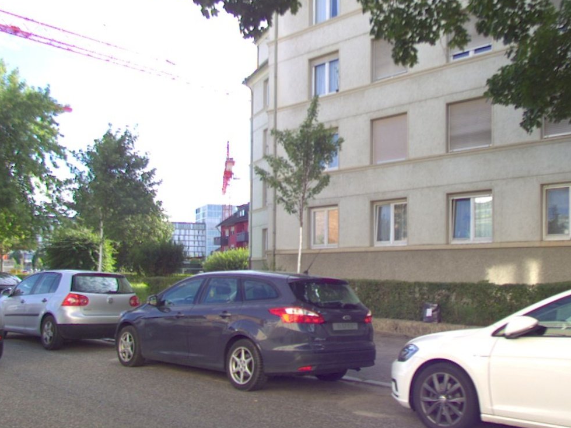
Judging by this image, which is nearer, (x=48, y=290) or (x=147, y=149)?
(x=48, y=290)

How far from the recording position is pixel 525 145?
1783 centimetres

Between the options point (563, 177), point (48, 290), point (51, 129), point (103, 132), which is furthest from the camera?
point (51, 129)

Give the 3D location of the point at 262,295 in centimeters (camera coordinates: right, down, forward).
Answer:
(-28, 96, 702)

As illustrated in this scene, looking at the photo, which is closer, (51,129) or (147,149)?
(147,149)

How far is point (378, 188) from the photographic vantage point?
21547 mm

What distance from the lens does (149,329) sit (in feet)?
27.5

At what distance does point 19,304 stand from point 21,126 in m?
20.3

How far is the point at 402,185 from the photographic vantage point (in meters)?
20.9

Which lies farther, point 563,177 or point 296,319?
point 563,177

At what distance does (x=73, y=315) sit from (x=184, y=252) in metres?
14.1

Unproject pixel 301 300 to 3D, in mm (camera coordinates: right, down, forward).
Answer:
(196, 980, 6679)

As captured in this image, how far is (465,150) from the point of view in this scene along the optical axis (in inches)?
758

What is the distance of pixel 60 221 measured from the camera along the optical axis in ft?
90.4

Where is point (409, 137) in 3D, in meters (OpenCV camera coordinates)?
(4.41, -2.63, 20.81)

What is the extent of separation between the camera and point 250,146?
38.1 metres

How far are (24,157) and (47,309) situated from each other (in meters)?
17.3

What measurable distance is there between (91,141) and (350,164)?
30.9 ft

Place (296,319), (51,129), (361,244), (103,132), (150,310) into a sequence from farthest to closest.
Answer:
(51,129) > (361,244) > (103,132) > (150,310) > (296,319)

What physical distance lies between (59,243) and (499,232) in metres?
23.4

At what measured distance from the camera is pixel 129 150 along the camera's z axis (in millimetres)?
19401

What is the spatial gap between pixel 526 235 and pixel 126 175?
12948 millimetres

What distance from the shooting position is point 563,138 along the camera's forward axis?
17.1 metres
